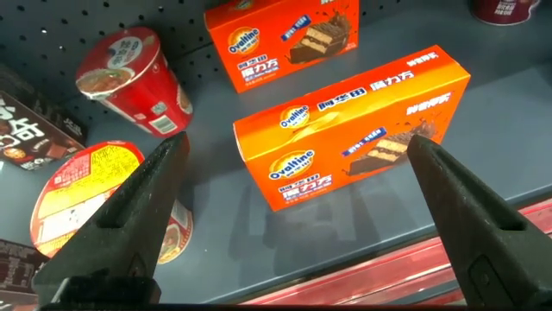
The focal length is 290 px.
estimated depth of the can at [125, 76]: 28 cm
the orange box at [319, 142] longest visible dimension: 17 cm
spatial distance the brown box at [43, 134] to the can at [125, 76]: 17 cm
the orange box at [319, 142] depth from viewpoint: 21 cm
